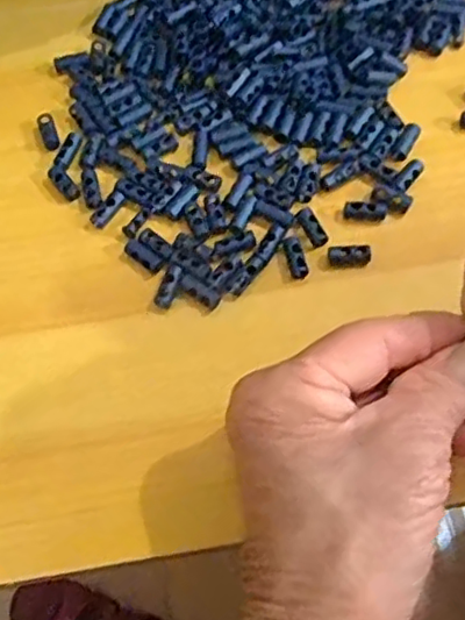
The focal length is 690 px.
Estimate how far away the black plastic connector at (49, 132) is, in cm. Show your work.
Edge pixels: (42, 113), (54, 151)
Real span ≈ 2.0 cm
Span in the image = √((54 − 42)² + (151 − 113)²) = 40 px
Distance from the camera = focal length × real span ÷ span in the image = 690 × 2.0 ÷ 40 = 34.5 cm
